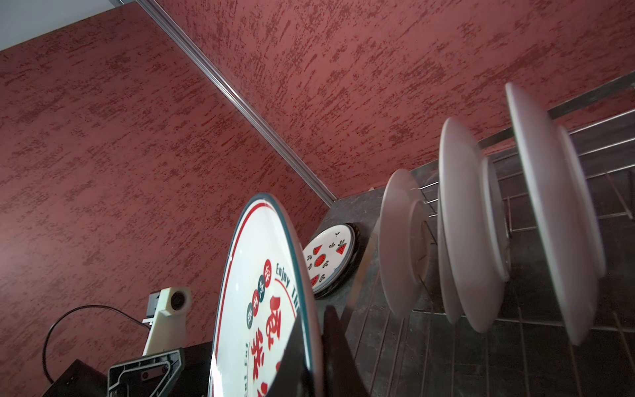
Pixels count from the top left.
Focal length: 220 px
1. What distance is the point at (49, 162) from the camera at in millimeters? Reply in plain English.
Close to 563 mm.
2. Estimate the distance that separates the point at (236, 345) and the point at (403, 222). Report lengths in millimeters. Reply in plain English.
About 197 mm.
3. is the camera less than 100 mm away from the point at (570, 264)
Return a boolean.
False
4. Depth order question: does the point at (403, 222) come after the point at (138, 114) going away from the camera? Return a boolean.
False
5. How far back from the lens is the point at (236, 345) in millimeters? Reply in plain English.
Depth: 179 mm.
